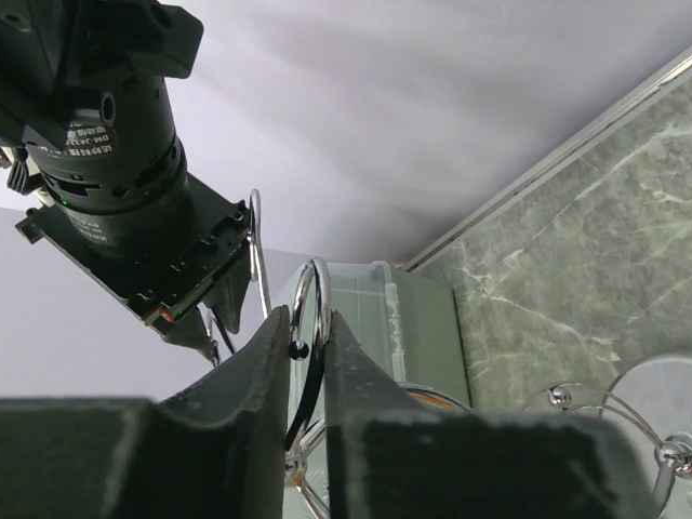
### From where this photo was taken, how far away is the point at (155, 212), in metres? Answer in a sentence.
Along the camera's viewing axis, the point at (155, 212) is 0.202 meters out.

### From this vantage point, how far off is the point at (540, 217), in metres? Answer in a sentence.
The point at (540, 217) is at a depth of 0.507 meters.

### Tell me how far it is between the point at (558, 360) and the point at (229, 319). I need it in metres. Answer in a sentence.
The vector from the point at (558, 360) to the point at (229, 319) has a length of 0.332 meters.

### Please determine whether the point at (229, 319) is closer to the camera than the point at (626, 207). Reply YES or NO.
YES

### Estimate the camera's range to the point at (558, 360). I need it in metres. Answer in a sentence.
Relative to the camera, the point at (558, 360) sits at a depth of 0.457 meters.

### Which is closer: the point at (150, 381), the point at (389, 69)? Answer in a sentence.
Between the point at (150, 381) and the point at (389, 69), the one closer to the camera is the point at (389, 69).

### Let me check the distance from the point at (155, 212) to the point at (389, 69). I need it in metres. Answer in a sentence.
The point at (389, 69) lies at a distance from the point at (155, 212) of about 0.310 meters.

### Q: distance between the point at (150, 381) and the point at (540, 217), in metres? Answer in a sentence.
The actual distance between the point at (150, 381) and the point at (540, 217) is close to 0.515 meters.

